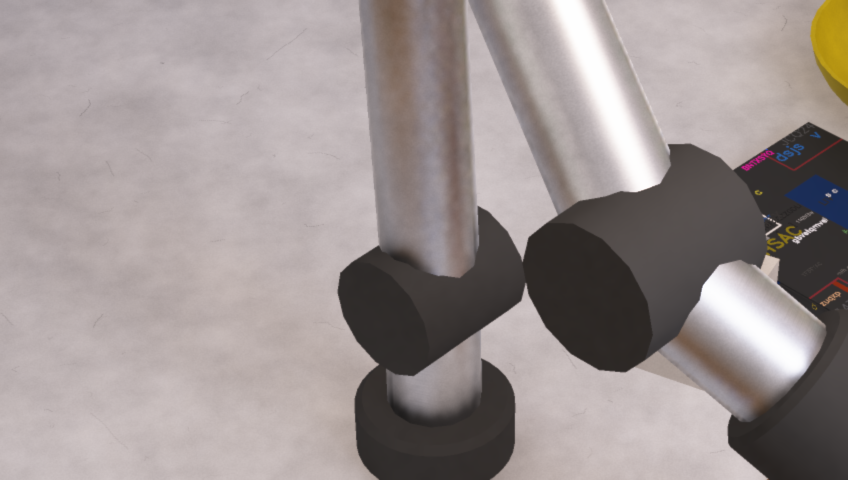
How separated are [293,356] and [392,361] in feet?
0.47

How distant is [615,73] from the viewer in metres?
0.79

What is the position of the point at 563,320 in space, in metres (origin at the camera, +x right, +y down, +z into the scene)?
(0.053, 0.031, 0.795)

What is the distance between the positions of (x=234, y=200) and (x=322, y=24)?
0.21m

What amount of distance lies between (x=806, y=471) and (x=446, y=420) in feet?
1.02

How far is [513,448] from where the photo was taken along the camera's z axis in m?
1.09

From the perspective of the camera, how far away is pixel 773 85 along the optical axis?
1369mm

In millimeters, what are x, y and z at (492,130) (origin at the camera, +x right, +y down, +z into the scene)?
(44, -70, 1336)

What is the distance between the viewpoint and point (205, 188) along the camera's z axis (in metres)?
1.29

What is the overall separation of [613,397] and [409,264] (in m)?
0.18

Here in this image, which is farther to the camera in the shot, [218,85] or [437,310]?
[218,85]

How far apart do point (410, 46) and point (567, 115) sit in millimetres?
162

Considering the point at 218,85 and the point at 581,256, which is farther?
the point at 218,85

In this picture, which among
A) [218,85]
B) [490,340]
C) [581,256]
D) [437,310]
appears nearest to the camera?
[581,256]

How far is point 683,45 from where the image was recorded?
1410mm

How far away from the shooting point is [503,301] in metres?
1.03

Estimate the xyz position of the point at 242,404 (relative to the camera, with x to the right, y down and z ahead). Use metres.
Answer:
(-0.098, 0.089, 1.134)

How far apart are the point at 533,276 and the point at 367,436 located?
296 millimetres

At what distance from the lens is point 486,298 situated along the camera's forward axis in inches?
40.29

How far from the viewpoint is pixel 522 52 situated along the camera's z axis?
797mm

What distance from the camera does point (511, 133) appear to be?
133.2 cm

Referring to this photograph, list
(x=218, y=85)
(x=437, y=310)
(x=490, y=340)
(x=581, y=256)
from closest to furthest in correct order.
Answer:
(x=581, y=256) < (x=437, y=310) < (x=490, y=340) < (x=218, y=85)
